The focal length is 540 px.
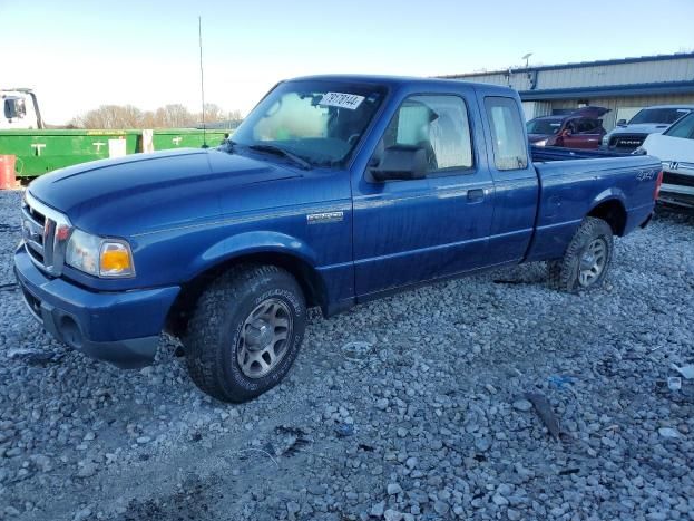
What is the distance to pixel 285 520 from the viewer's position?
94.4 inches

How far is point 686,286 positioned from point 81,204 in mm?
5962

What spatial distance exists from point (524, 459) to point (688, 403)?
4.63ft

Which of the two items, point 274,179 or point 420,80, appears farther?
point 420,80

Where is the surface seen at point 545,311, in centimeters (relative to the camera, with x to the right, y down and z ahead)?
(181, 47, 493)

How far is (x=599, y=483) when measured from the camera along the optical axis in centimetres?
267

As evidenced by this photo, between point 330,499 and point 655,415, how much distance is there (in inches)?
83.7

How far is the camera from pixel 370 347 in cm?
408

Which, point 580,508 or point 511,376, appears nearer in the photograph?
point 580,508

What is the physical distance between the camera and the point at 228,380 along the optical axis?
10.2ft

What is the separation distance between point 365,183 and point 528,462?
1.85 metres

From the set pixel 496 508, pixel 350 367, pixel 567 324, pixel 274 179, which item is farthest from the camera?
pixel 567 324

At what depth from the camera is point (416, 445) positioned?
2937 mm

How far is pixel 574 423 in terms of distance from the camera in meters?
3.19

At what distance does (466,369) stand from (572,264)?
2082mm

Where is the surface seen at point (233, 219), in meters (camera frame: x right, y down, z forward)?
(-0.62, -0.22, 2.94)

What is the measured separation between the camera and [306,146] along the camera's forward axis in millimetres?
3629

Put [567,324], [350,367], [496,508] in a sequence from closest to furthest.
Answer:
[496,508]
[350,367]
[567,324]

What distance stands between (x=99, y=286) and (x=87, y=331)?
23 centimetres

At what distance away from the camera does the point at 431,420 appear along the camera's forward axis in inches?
125

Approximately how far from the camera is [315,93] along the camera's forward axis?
3.97 meters

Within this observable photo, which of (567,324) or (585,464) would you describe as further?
(567,324)

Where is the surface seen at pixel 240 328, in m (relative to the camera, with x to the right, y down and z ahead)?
(-0.61, 0.39, 3.07)
